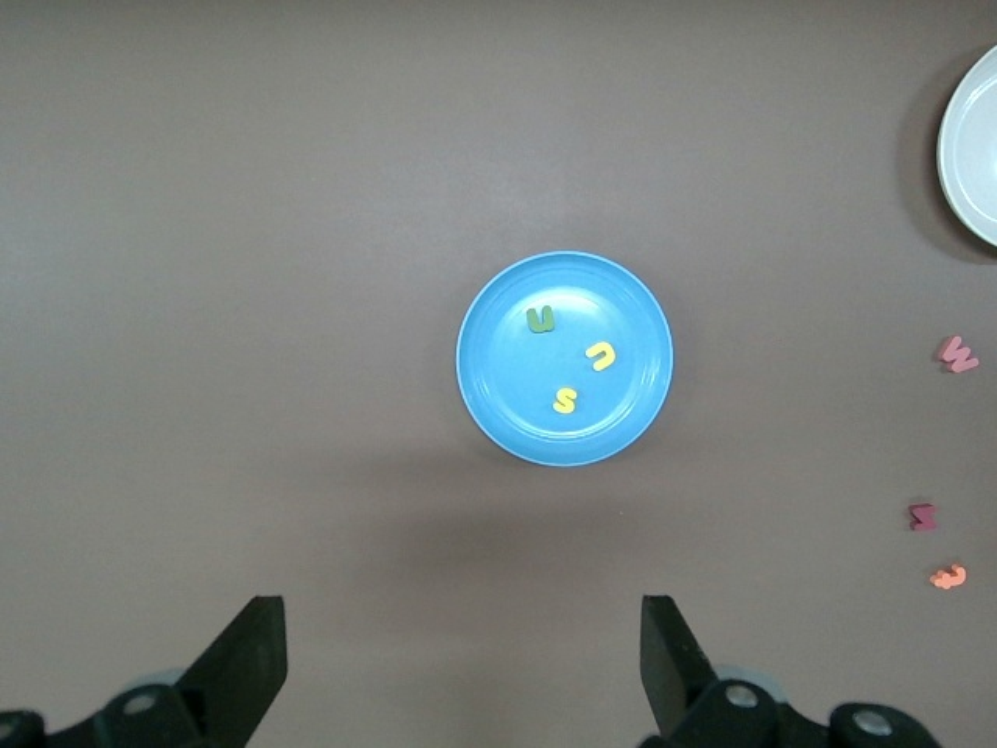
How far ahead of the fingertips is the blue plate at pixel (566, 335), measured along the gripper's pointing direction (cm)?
Around 41.2 centimeters to go.
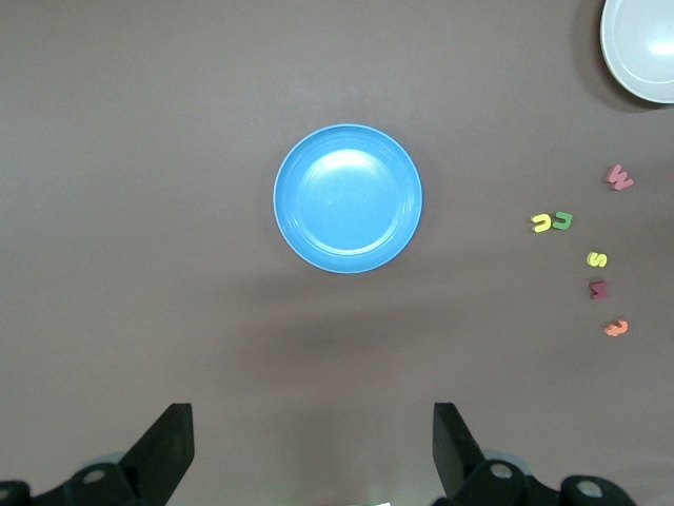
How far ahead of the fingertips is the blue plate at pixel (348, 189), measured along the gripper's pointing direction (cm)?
Around 40.6 centimeters to go.
